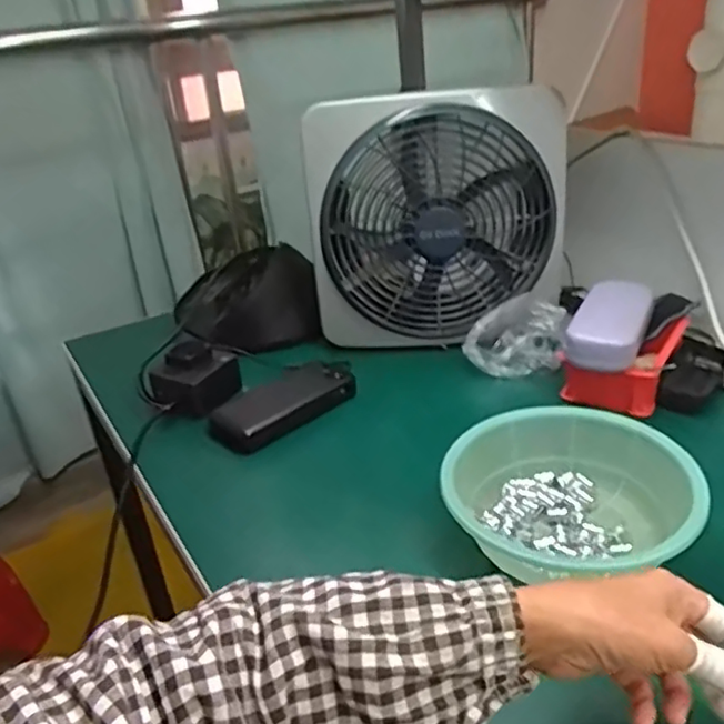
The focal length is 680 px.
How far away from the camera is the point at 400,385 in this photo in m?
0.83

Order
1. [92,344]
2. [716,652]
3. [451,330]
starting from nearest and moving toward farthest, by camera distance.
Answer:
[716,652]
[451,330]
[92,344]

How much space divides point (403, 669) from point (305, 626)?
0.160ft

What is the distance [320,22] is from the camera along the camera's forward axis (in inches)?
72.57

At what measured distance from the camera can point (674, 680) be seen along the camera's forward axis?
37.6 cm

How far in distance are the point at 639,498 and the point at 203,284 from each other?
671mm

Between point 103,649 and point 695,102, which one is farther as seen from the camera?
point 695,102

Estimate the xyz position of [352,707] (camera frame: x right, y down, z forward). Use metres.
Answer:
(-0.004, 0.162, 0.316)

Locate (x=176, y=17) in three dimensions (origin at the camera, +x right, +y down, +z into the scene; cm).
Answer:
(-47.3, -87.6, 171.7)

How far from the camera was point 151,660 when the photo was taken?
30.3 centimetres

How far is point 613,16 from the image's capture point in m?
2.52

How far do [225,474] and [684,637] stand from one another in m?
0.48

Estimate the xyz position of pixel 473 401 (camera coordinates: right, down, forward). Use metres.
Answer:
(0.130, 0.046, 0.790)

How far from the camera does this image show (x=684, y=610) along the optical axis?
0.36 m

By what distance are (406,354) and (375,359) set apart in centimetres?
4.1

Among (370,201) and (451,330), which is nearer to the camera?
(370,201)

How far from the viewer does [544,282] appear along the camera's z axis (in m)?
0.83

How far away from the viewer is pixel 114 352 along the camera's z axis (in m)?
0.98

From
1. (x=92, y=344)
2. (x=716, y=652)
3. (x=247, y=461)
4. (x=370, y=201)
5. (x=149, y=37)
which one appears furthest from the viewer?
(x=149, y=37)

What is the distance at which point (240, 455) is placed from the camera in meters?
0.70

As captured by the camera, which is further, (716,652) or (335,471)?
(335,471)

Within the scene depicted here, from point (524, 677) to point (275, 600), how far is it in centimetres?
13.3

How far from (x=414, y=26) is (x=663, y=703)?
95.8 cm
